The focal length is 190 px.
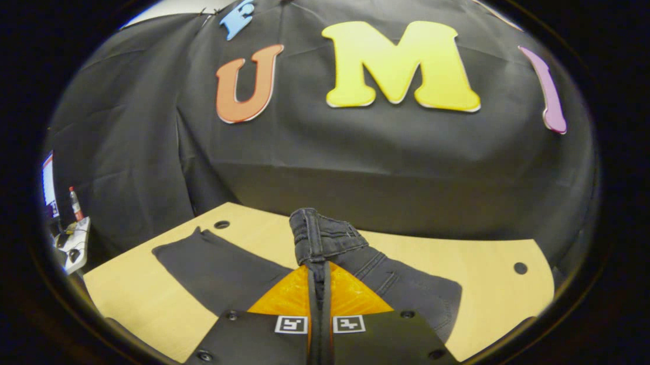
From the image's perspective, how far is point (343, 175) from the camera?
0.467m

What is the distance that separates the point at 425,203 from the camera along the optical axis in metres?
0.415

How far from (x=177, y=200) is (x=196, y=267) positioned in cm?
50.1

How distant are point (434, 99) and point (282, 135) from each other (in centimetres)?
42.2

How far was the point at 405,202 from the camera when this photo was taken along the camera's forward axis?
43.4cm

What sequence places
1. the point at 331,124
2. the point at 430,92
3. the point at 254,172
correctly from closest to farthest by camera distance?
the point at 430,92
the point at 331,124
the point at 254,172

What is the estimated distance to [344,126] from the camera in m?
0.443

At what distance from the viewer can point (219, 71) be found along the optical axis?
52.4cm

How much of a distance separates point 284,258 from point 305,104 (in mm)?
442

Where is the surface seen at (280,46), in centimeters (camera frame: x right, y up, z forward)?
(-14.1, 51.6, 45.3)

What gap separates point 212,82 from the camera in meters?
0.534

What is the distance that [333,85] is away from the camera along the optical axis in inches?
16.74

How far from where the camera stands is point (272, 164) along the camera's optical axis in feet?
1.792

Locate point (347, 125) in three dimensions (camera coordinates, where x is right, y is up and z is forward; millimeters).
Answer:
(55, 158, 439)

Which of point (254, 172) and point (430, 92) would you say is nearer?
point (430, 92)

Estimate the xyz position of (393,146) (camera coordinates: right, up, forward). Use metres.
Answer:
(0.158, 0.094, 0.406)

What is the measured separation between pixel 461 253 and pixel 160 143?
3.672 feet

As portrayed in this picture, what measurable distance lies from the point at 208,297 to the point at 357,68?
2.152ft

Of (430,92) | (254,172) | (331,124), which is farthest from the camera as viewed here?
(254,172)

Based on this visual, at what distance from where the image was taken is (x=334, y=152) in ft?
1.536

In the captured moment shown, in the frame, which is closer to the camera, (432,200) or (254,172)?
(432,200)

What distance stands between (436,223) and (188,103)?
979 millimetres

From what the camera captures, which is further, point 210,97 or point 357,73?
point 210,97
